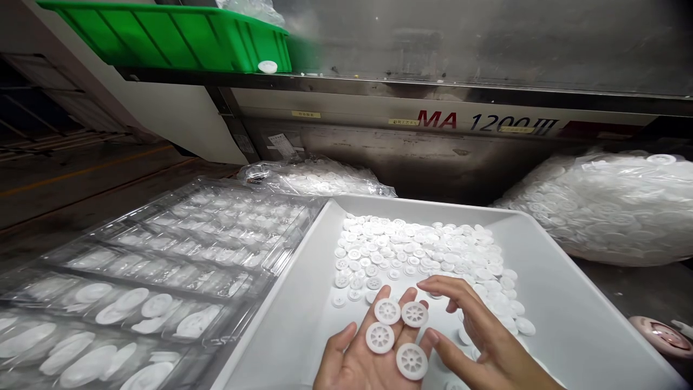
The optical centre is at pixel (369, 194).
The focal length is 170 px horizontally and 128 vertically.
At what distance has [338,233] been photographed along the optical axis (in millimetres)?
416

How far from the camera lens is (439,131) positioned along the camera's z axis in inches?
17.44

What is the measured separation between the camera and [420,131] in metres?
0.448

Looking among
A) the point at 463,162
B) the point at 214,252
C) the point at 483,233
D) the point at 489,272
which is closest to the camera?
the point at 214,252

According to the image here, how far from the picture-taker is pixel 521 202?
430 mm

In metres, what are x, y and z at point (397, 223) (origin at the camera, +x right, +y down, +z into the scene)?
(0.073, 0.102, 0.453)

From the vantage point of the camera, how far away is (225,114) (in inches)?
18.10

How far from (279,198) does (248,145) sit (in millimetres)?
293

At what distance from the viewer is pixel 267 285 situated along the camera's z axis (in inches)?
10.19

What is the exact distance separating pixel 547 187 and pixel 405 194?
0.370m

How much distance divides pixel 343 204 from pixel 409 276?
0.260 m

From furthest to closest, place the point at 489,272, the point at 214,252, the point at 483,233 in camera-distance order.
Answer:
1. the point at 483,233
2. the point at 489,272
3. the point at 214,252

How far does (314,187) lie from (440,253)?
35.0cm

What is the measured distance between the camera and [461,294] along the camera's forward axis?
0.536 feet

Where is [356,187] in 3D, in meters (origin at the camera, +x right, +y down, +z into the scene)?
(-0.031, -0.021, 0.438)

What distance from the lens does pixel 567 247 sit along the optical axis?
375 millimetres

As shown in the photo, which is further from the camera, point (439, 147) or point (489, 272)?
point (439, 147)

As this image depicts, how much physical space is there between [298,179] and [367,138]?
0.235 meters

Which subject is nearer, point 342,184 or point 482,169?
point 342,184

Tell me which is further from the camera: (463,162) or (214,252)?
(463,162)

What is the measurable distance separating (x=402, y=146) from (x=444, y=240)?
1.126 ft

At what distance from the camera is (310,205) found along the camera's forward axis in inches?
14.65

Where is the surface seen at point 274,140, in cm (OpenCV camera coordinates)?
(-27.2, -20.8, 50.4)
